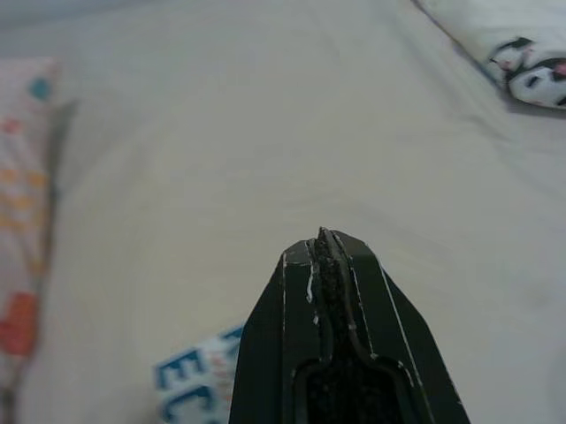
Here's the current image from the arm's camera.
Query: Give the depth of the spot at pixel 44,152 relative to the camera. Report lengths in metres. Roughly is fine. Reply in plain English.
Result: The z-distance from the camera to the spot at pixel 44,152 is 0.38 metres.
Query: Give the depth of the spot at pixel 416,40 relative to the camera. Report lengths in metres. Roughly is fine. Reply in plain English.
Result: The z-distance from the camera to the spot at pixel 416,40 is 0.54 metres.
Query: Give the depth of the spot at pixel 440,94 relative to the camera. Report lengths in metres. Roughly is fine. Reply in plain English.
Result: The z-distance from the camera to the spot at pixel 440,94 is 0.47 metres.
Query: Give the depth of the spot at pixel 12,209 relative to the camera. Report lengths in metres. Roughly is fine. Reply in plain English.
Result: The z-distance from the camera to the spot at pixel 12,209 is 0.33 metres.
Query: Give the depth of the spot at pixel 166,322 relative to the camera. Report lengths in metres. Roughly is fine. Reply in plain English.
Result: The z-distance from the camera to the spot at pixel 166,322 is 0.33 metres.
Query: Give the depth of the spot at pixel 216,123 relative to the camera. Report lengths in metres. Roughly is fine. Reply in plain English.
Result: The z-distance from the camera to the spot at pixel 216,123 is 0.48 metres.
